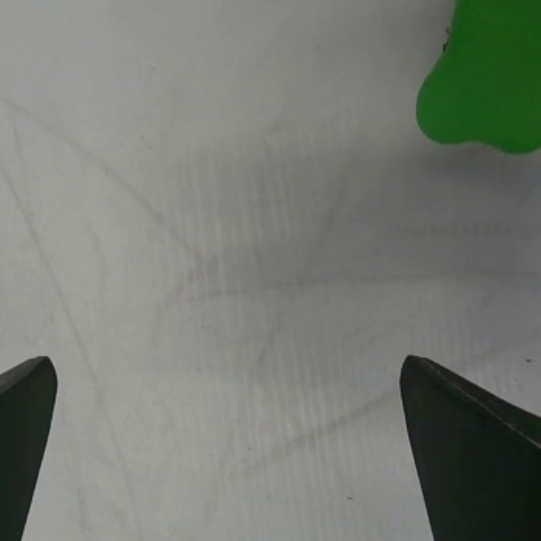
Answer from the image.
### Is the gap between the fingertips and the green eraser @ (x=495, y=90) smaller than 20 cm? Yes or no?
Yes

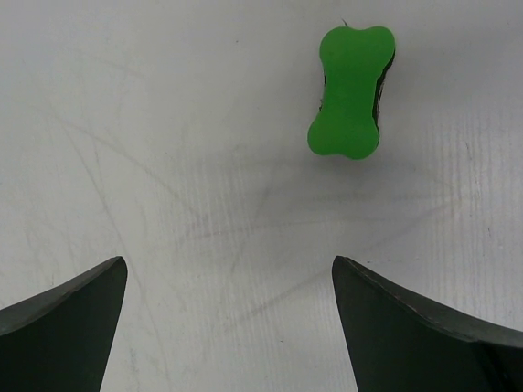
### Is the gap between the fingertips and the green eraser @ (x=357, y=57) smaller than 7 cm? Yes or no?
No

